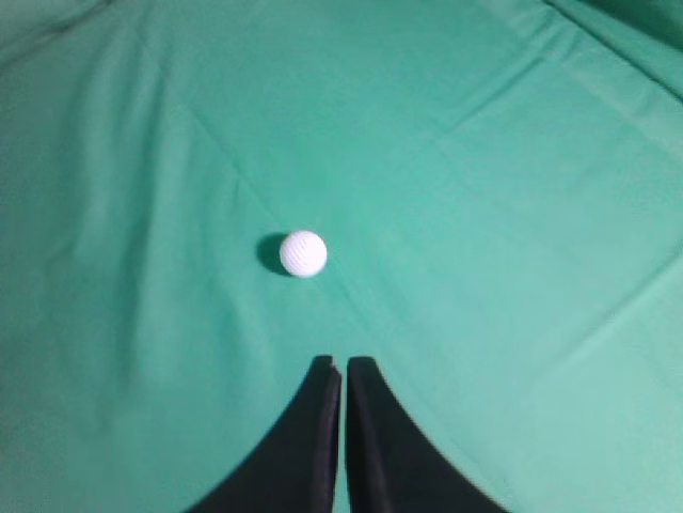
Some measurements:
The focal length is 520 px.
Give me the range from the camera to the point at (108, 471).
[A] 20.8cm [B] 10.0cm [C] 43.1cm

C

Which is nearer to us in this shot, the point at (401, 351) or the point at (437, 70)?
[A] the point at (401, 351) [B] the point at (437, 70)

A

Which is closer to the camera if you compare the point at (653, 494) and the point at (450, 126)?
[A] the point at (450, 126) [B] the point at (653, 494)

B

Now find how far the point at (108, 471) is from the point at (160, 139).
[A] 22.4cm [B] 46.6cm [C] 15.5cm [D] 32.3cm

D

